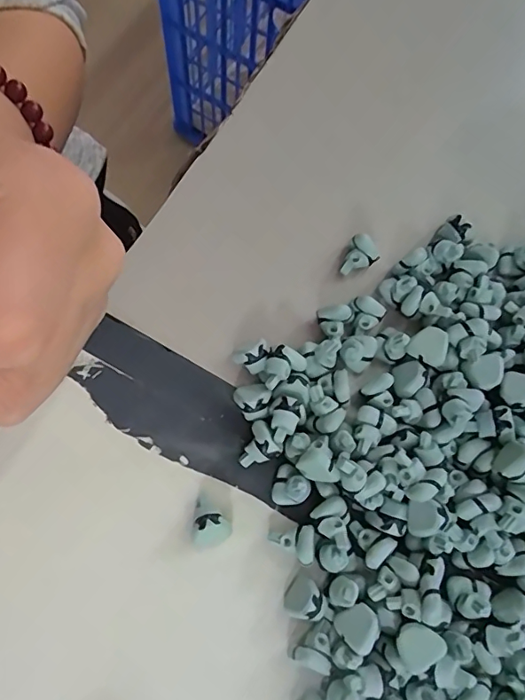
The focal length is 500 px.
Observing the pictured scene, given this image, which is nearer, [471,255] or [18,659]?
[18,659]

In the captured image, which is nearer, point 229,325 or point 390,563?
point 390,563

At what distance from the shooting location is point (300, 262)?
18.9cm

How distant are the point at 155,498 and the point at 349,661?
0.242 ft

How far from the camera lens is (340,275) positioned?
183mm

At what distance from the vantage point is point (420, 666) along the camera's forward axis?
13.1 centimetres

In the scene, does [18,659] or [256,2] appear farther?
[256,2]

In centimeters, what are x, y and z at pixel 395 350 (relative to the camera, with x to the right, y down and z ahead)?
(4.3, 0.1, 16.6)

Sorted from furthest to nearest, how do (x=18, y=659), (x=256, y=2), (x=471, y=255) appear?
1. (x=256, y=2)
2. (x=471, y=255)
3. (x=18, y=659)

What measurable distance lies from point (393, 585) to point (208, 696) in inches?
2.47

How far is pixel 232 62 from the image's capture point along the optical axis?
87.8 centimetres

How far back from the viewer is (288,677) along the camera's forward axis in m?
0.14

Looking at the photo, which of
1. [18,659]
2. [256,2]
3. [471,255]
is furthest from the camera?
[256,2]

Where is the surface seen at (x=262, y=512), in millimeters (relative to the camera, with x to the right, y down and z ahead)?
(0, 52, 155)

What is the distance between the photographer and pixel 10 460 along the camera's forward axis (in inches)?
6.10

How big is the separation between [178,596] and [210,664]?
2.1 cm

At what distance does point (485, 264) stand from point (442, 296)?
1.9 cm

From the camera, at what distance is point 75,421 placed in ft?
0.53

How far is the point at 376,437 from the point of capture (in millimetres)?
155

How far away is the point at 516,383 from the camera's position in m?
0.16

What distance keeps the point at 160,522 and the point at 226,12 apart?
0.88m

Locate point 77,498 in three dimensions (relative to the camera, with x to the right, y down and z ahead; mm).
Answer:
(-60, 48, 154)

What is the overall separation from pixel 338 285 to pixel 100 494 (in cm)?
11.0
